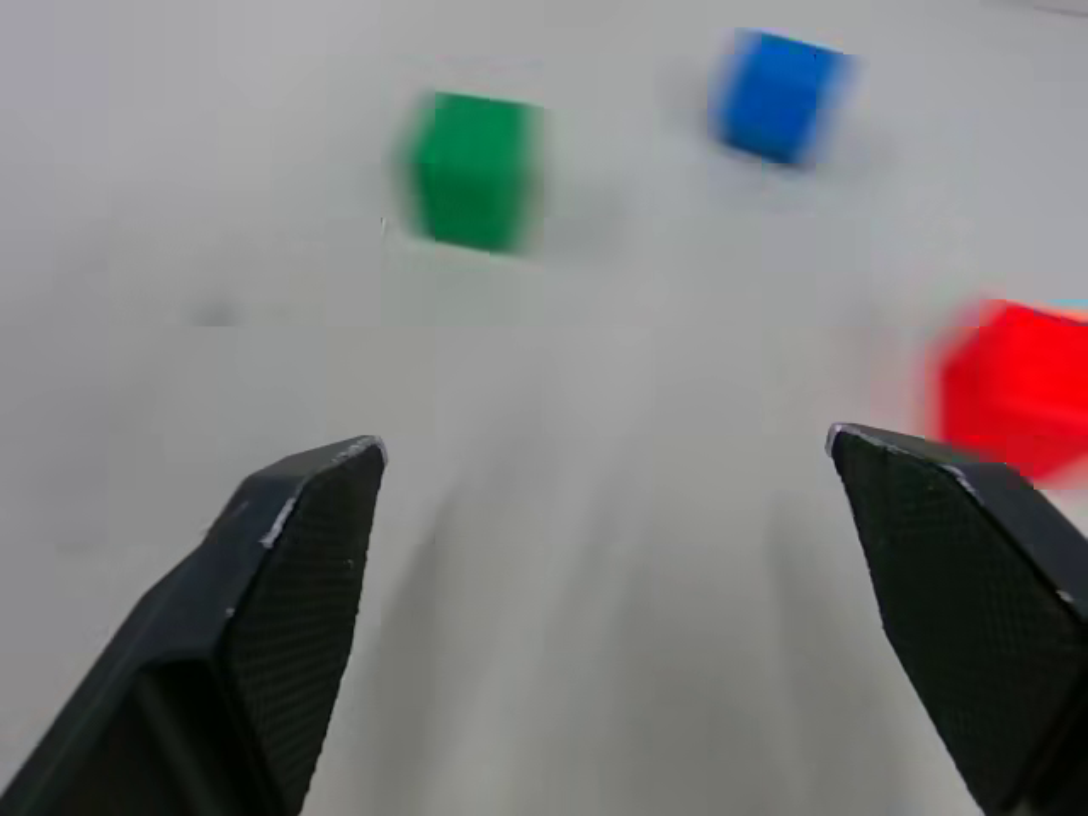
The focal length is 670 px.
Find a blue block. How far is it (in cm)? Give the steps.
Location: (784, 84)
Opposite edges: (733, 75), (821, 115)
Span in pixels = sqrt((821 - 733)^2 + (115 - 75)^2) = 97 px
Real span ≈ 2.9 cm
Distance from the camera = focal length * real span / span in pixels = 670 * 2.9 / 97 = 20.0 cm
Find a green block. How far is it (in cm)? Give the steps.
Location: (470, 157)
Opposite edges: (458, 244), (479, 98)
Span in pixels = sqrt((479 - 458)^2 + (244 - 98)^2) = 148 px
Real span ≈ 3.9 cm
Distance from the camera = focal length * real span / span in pixels = 670 * 3.9 / 148 = 17.7 cm
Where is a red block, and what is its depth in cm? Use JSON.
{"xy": [1014, 381], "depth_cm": 13.8}
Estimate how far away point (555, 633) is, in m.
0.13
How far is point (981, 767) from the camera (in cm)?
6.8
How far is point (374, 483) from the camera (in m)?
0.10
